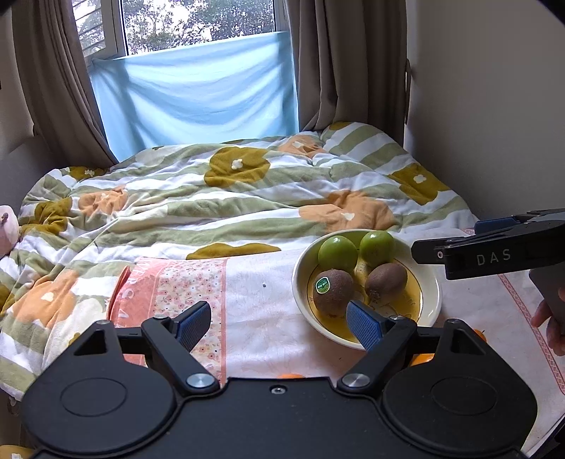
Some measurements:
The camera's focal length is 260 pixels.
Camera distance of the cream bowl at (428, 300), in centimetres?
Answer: 30
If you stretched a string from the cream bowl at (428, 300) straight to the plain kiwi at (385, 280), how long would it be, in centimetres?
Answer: 7
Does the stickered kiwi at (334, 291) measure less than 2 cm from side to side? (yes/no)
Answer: No
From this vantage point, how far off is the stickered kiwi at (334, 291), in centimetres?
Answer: 30
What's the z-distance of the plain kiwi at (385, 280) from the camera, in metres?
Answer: 0.31
